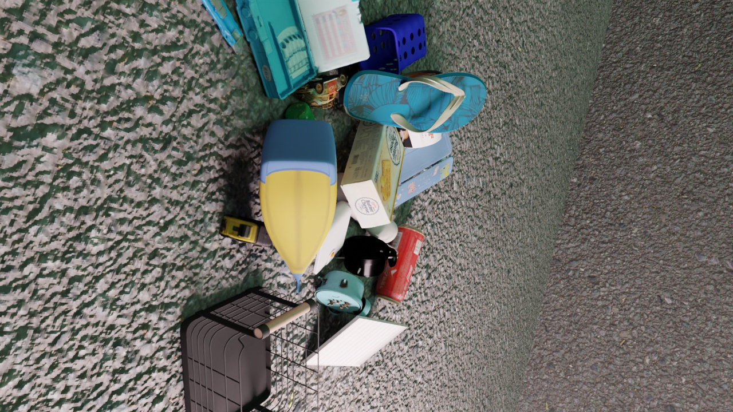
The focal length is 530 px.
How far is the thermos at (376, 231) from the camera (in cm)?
100.1
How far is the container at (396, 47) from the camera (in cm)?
95.4
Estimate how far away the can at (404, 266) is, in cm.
115.1
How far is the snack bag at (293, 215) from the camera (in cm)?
75.8
